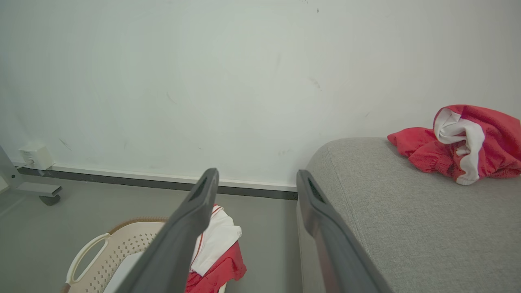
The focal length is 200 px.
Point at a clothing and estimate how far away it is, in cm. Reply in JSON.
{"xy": [469, 147], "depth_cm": 25.2}
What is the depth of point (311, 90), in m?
0.55
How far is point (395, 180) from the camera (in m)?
0.31
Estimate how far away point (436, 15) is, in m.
0.42
